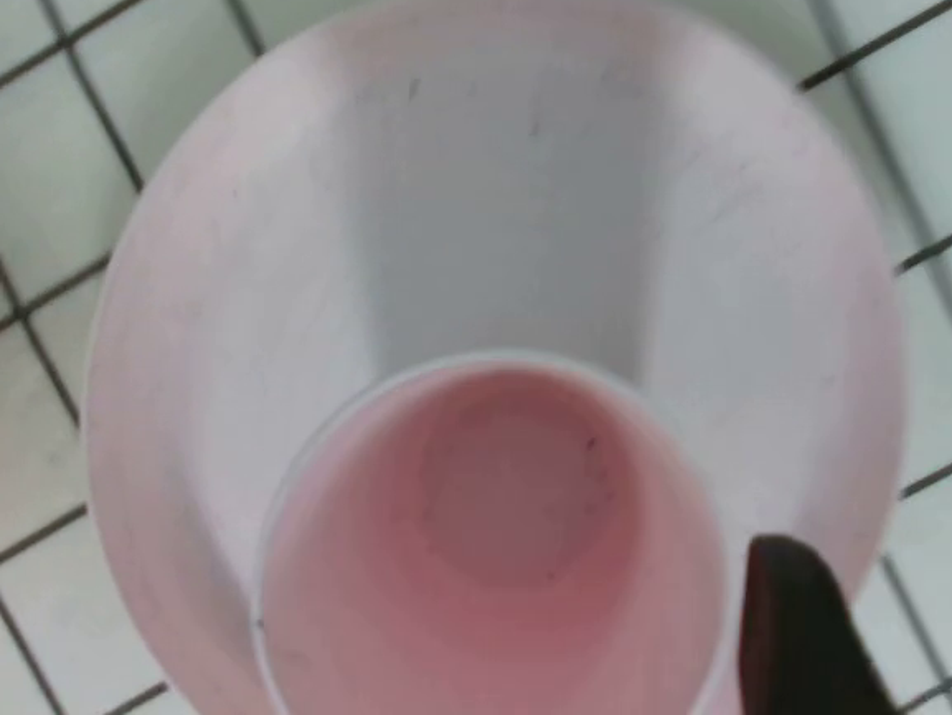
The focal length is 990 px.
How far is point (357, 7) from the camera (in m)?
0.262
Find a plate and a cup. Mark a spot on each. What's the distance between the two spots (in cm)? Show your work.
Plate: at (497, 170), depth ≈ 27.2 cm
Cup: at (497, 550), depth ≈ 27.5 cm
Gap in the image plane ≈ 10.4 cm
Depth gap = 27.5 − 27.2 = 0.3 cm
Distance = √(gap in the image plane² + depth gap²) = √(10.4² + 0.3²) = 10.4 cm
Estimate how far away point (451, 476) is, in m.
0.274
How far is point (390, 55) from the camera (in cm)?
26.7
